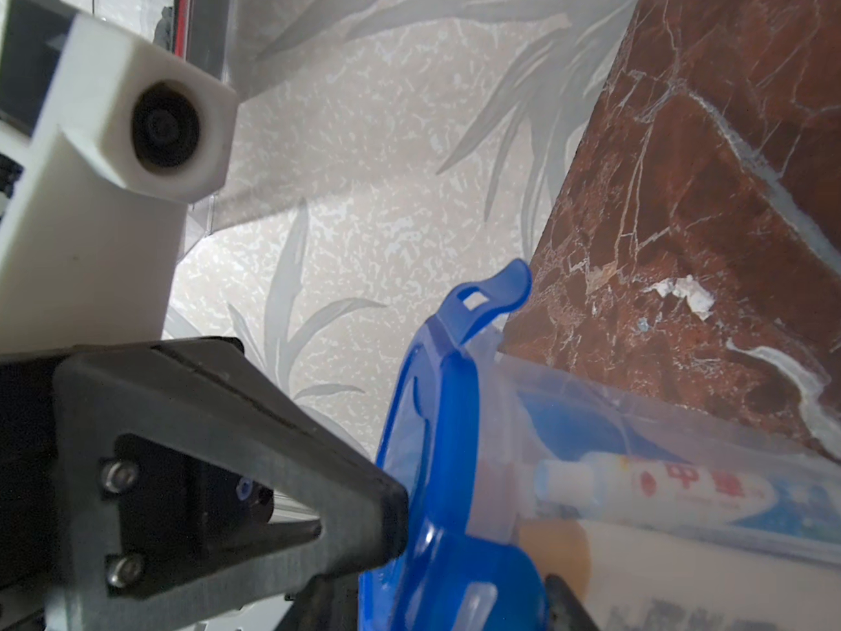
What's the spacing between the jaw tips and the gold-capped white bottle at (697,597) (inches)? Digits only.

2.6

